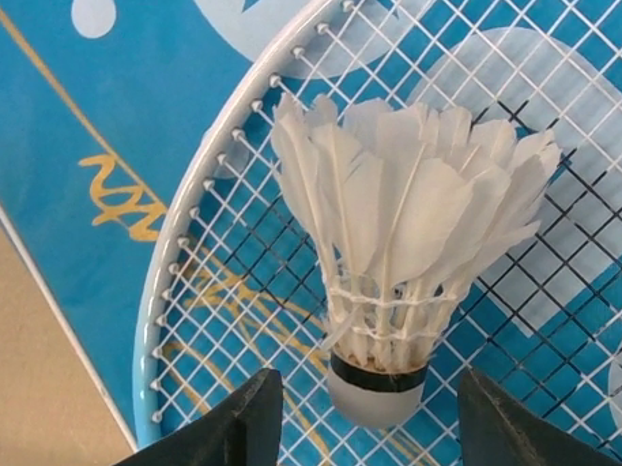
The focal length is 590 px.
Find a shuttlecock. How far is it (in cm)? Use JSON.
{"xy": [414, 184], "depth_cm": 12.4}
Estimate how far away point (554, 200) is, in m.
0.157
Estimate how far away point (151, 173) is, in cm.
19.2
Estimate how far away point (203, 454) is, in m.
0.090
